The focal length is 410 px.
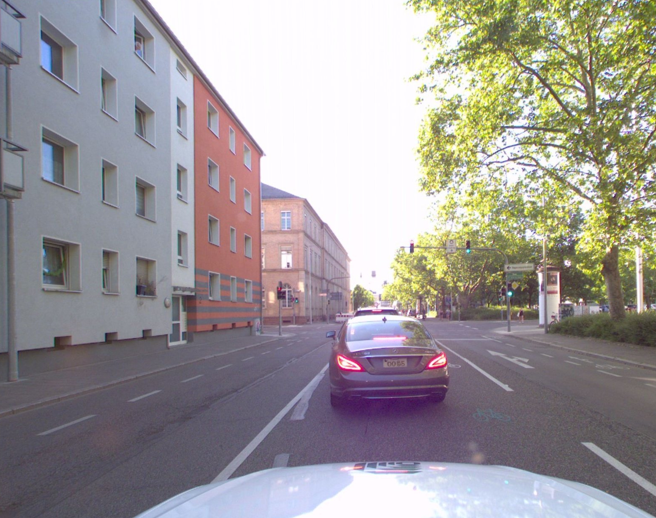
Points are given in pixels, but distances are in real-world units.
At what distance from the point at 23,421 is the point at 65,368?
223 inches

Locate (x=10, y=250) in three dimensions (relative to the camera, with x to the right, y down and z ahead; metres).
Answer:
(-6.92, -0.12, 10.17)

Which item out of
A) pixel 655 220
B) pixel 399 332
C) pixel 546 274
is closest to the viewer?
pixel 399 332

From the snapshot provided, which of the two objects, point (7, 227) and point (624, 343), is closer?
point (7, 227)

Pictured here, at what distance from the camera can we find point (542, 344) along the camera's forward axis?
54.5ft

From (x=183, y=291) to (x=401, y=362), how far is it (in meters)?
14.4

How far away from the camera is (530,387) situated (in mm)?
7157

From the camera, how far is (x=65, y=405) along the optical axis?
7.78 metres

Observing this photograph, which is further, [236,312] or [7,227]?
[236,312]

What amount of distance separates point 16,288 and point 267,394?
22.0ft

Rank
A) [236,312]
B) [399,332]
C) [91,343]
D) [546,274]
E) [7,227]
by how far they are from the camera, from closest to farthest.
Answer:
1. [399,332]
2. [7,227]
3. [91,343]
4. [236,312]
5. [546,274]

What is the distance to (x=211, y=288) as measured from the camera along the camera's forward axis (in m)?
21.8

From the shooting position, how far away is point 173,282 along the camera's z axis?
686 inches

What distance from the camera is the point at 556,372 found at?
29.1ft

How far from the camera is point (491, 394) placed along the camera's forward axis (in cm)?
670

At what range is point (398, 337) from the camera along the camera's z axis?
242 inches

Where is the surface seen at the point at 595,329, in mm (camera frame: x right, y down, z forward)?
(11294, 2854, 15764)

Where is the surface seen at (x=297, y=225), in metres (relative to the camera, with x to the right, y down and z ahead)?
(-3.09, -3.43, 46.25)

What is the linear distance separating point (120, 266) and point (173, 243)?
3615mm

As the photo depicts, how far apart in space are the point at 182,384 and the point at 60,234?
568cm

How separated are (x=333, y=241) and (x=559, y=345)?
54.4 meters

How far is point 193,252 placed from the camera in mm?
19398

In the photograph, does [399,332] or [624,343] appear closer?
[399,332]
